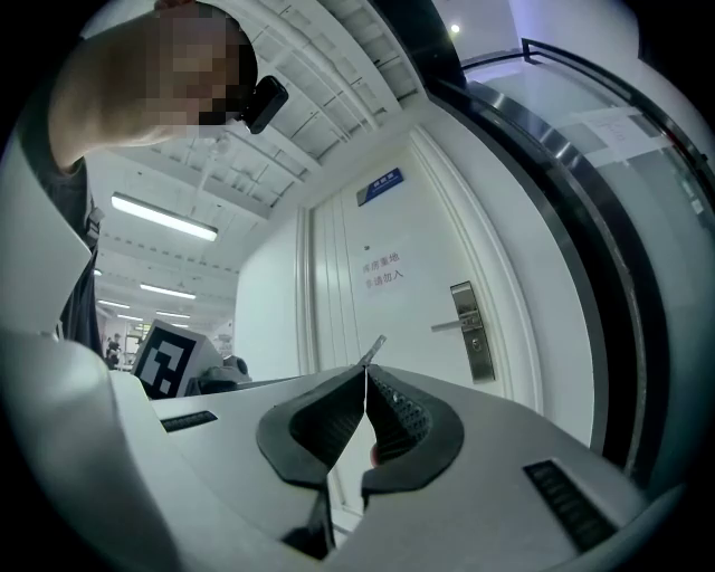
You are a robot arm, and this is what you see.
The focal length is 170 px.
Measured from the camera, the spot at pixel x=442, y=226 is 60 cm away.
The distance from the camera to the lock plate at x=472, y=331 is 46 cm.
The distance from the camera to the spot at pixel x=456, y=230 comes out to 55 cm.
Depth-wise, the spot at pixel x=451, y=137 exceeds the spot at pixel x=501, y=230 by 17 cm.
Of the spot at pixel x=267, y=306 and the spot at pixel x=339, y=303, the more distant from the viewpoint is the spot at pixel x=267, y=306.
The camera sees the spot at pixel x=312, y=163 at a depth of 124 cm.
